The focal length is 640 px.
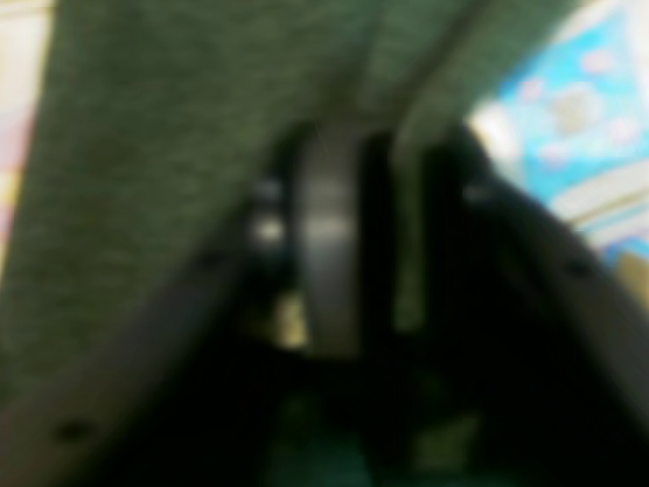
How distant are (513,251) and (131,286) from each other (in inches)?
2.67

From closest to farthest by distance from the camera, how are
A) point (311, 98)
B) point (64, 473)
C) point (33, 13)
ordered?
1. point (64, 473)
2. point (311, 98)
3. point (33, 13)

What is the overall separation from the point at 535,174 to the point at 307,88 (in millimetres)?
44

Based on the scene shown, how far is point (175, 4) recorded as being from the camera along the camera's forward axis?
114mm

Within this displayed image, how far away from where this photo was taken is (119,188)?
0.117 m

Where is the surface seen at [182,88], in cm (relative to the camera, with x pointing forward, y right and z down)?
(11.5, -2.5, -2.8)

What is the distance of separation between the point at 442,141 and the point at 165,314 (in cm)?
5.3

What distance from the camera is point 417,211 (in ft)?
0.349

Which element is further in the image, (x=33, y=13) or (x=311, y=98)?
(x=33, y=13)

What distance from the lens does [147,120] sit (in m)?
0.116

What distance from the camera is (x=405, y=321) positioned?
0.108m

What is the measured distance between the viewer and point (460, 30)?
10.2 cm

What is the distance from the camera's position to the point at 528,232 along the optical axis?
85 millimetres

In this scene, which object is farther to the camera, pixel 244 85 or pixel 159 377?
pixel 244 85

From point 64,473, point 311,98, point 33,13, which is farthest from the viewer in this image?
point 33,13

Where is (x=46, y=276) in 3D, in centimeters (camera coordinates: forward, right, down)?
(12.1, -4.9, 0.6)

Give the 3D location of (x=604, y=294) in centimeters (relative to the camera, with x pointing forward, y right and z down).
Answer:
(7.2, 3.3, 0.6)

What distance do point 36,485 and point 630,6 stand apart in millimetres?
112

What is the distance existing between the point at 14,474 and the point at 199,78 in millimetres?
76

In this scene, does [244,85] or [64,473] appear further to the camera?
[244,85]

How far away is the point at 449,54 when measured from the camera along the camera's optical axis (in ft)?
0.338

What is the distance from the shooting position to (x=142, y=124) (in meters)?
0.116
